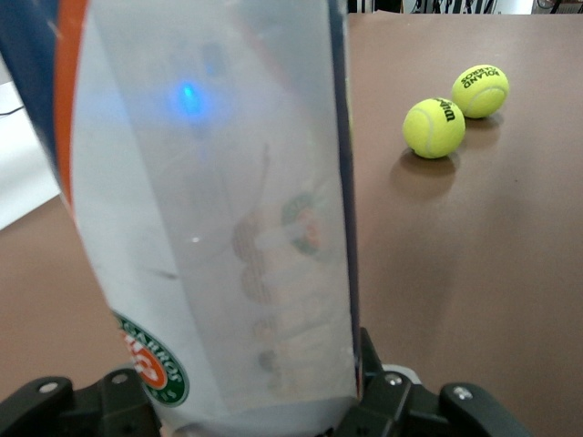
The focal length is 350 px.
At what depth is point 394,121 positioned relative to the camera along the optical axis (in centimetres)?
48.9

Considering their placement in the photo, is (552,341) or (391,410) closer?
(391,410)

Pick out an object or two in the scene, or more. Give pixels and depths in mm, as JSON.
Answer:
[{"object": "can", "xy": [209, 208], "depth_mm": 65}, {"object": "balls", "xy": [434, 128], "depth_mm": 374}]

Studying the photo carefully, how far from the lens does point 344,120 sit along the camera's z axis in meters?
0.072

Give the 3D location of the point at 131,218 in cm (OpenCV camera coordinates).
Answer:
(-3.0, -0.1, 6.5)

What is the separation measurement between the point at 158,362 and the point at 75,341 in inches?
9.64

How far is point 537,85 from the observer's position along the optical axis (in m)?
0.534

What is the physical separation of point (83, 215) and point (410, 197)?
0.336 metres

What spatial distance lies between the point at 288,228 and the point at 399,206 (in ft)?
0.991

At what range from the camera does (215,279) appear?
0.233 ft

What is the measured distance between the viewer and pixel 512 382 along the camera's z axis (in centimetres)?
21.6

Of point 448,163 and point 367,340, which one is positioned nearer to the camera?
point 367,340

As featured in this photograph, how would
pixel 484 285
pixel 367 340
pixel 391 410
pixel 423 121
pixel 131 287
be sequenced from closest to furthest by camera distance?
pixel 131 287 → pixel 391 410 → pixel 367 340 → pixel 484 285 → pixel 423 121

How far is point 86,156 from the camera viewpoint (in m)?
0.061

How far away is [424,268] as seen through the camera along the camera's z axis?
29.1cm

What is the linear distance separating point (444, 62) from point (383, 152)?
0.340 metres

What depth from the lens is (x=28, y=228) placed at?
389 millimetres

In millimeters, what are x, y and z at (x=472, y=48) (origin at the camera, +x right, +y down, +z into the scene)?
(350, -342, 688)
